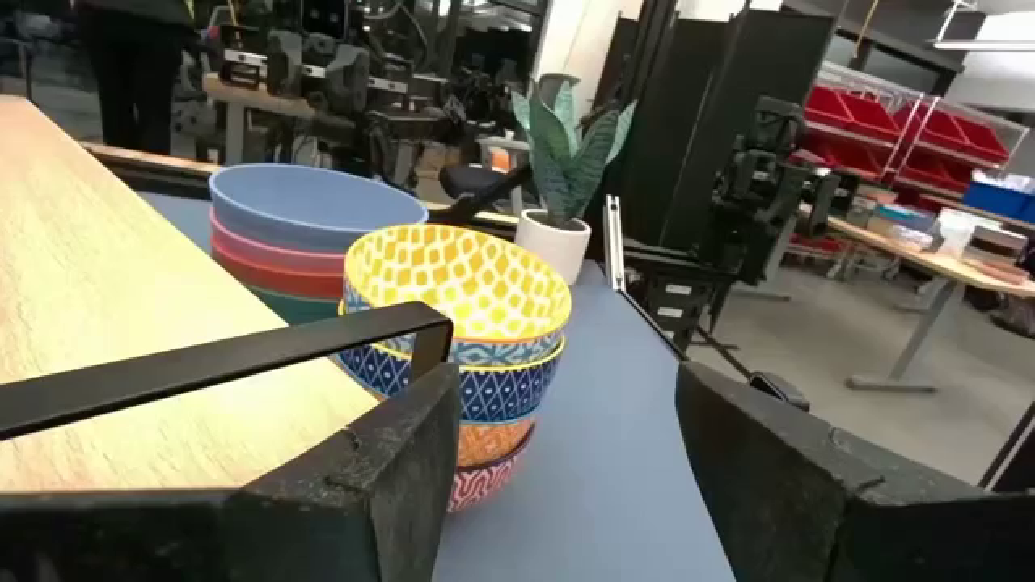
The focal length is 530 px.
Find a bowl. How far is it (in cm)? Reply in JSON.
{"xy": [450, 267], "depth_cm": 31.3}
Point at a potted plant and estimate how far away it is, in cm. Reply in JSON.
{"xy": [573, 154], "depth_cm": 66.4}
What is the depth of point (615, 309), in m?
0.690
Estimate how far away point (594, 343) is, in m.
0.575
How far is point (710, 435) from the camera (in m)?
0.091
